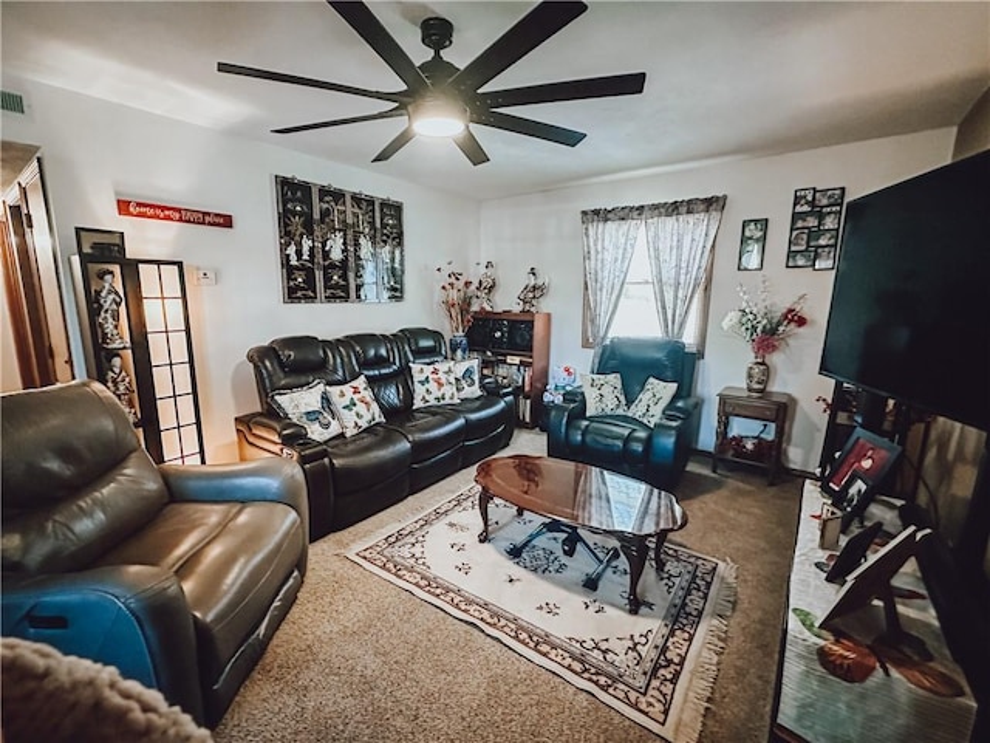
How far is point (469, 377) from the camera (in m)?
3.990
